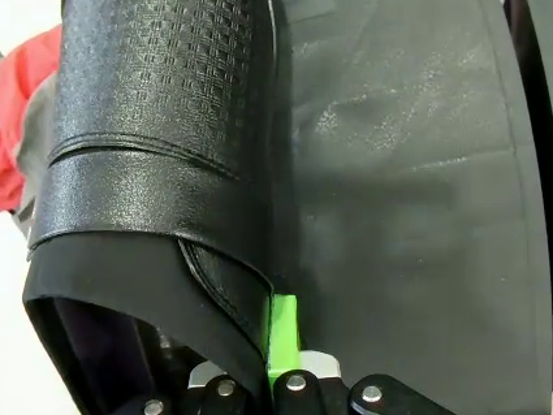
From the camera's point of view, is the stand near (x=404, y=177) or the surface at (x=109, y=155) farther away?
My answer is the stand near (x=404, y=177).
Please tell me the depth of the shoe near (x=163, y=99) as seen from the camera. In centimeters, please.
Estimated at 11.3 cm.
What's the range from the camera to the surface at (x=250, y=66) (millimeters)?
About 130 mm from the camera.
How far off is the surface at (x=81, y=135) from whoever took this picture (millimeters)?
111 mm from the camera.
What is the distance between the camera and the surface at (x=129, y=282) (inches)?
The camera is 3.9 in from the surface at (x=129, y=282).
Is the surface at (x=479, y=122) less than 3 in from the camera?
no
